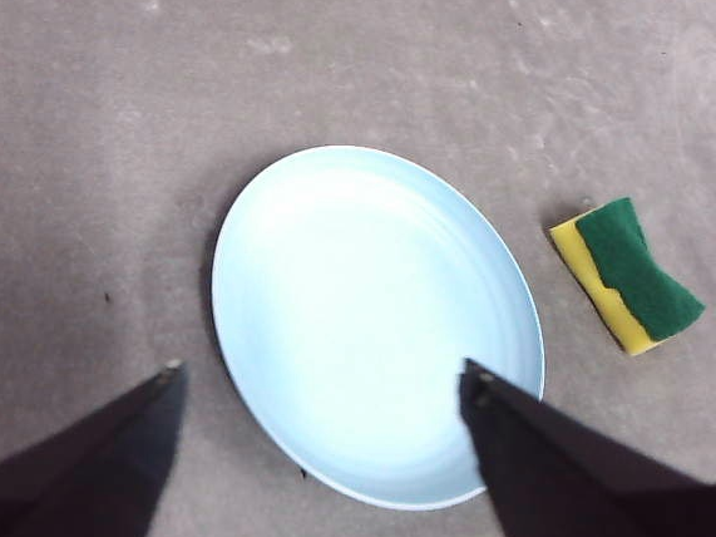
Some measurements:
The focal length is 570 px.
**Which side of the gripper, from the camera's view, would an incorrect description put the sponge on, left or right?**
left

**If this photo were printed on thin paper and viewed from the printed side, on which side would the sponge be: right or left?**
right

